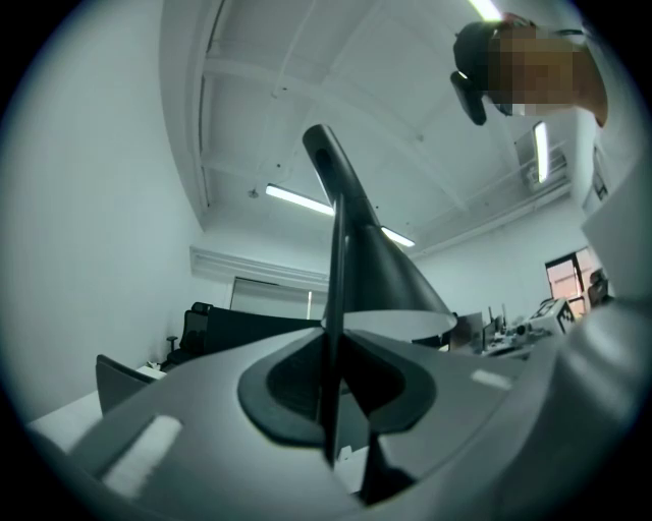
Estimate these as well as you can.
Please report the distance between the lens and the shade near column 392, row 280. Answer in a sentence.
The shade near column 392, row 280 is at a depth of 0.11 m.
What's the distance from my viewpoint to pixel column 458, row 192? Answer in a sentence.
Looking through the camera, pixel column 458, row 192 is about 2.47 m away.
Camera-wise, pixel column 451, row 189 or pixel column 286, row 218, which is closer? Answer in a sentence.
When pixel column 451, row 189 and pixel column 286, row 218 are compared by distance to the camera, the closer is pixel column 451, row 189.
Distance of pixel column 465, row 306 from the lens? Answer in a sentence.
The estimated depth of pixel column 465, row 306 from the camera is 2.81 m.
